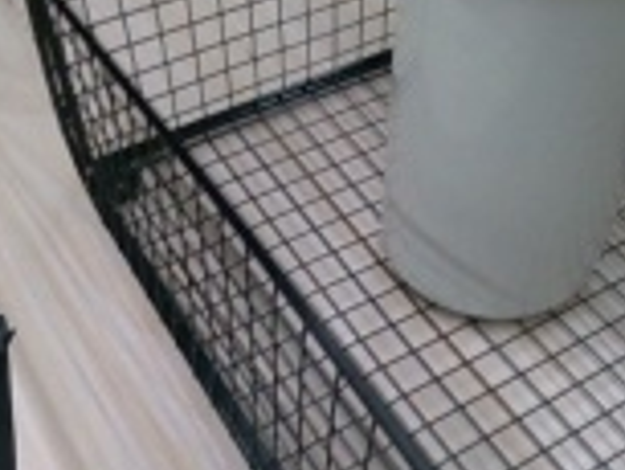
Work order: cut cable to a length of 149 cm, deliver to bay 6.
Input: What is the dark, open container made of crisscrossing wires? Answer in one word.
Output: Basket
Input: how far the spot at (x=22, y=284) from the cup seen at (x=549, y=55)
No need to be exact.
Output: 0.20 meters
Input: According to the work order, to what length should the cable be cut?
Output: The cable should be cut to 149 cm.
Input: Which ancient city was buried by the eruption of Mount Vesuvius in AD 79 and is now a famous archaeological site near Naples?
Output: Pompeii
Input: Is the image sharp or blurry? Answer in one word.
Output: Blurry
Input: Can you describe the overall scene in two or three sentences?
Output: A smooth, pale grey-green cylindrical object stands inside a dark wire mesh basket. The basket rests on a light surface with a faint wood-like grain. A small dark shape is partly visible at the left edge.
Input: Depth to the cup seen at (x=549, y=55), please. No need to be exact.
Output: 0.22 meters
